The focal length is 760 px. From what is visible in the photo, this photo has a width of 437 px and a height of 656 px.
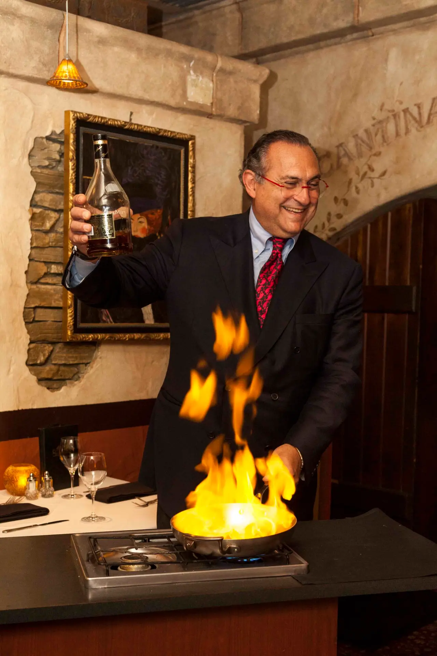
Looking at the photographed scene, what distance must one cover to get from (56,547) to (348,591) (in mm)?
693

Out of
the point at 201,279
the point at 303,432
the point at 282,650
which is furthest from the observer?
the point at 201,279

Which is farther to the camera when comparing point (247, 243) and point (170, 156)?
point (170, 156)

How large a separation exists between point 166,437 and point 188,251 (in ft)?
2.15

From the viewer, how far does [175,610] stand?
1544 millimetres

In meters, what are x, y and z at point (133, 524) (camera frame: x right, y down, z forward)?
(-0.30, 0.71, 2.73)

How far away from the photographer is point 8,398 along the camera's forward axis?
355 cm

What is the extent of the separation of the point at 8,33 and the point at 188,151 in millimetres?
1136

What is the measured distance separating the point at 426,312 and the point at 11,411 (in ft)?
7.78

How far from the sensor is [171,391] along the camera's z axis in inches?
101

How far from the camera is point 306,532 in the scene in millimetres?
1966

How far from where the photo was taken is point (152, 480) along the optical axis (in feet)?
8.73

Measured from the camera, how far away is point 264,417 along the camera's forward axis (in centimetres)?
252

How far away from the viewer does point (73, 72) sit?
329cm

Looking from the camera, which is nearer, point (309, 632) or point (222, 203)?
point (309, 632)

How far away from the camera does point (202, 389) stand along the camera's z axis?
2.50 m

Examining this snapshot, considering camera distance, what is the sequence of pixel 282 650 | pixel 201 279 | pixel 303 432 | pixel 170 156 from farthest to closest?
pixel 170 156, pixel 201 279, pixel 303 432, pixel 282 650

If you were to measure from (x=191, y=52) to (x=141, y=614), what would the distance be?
328cm

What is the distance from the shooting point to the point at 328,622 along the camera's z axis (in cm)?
166

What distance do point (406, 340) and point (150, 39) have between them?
2.20 m

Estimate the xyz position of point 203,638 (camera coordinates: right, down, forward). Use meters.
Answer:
(-0.03, 0.64, 1.57)

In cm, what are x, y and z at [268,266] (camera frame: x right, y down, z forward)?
(18, -21, 267)

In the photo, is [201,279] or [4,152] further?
[4,152]
